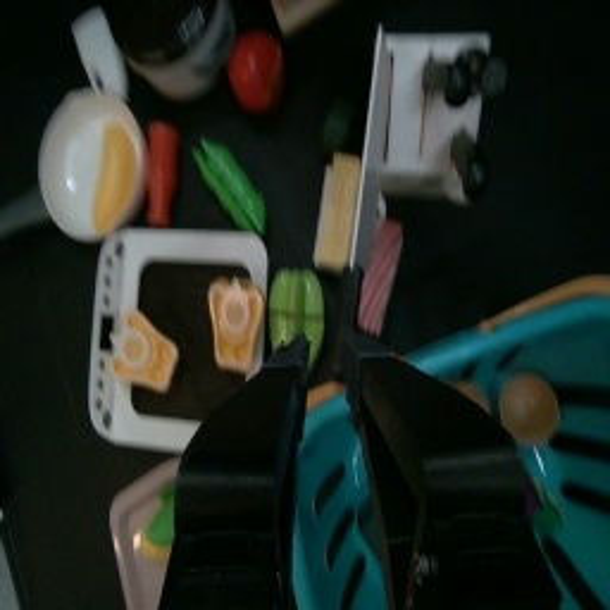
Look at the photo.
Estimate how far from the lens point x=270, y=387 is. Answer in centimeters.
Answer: That's 10.0 cm.
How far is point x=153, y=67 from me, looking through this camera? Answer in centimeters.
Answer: Close to 35.6 cm.
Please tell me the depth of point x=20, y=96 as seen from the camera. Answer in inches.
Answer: Maybe 17.9 in.
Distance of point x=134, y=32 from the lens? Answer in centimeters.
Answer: Around 34.7 cm.
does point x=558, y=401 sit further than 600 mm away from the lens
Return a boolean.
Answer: false
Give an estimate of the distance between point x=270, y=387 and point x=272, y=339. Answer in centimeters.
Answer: 25.4 cm
